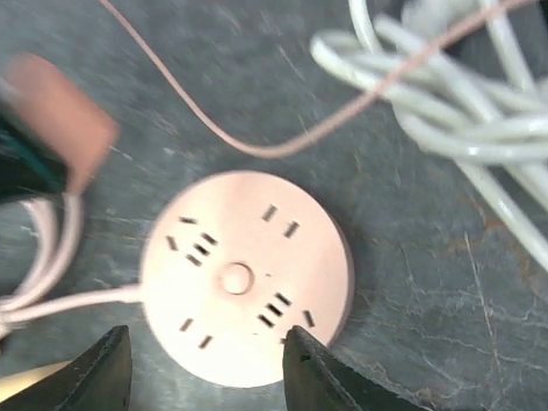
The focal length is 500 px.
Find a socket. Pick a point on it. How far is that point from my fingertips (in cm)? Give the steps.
Where the fingertips would meet: at (206, 335), depth: about 15.0 cm
Socket: at (246, 274), depth: about 23.2 cm
Ahead = object depth - fingertip depth = 23.2 - 15.0 = 8.2 cm
Right of the fingertips: about 1.7 cm
Down from the fingertips: about -1.9 cm
Straight-line distance = sqrt(ahead^2 + right^2 + down^2) = sqrt(8.2^2 + 1.7^2 + (-1.9)^2) = 8.6 cm
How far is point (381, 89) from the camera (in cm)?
19.1
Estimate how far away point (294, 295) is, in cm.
22.4
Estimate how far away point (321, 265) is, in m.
0.22
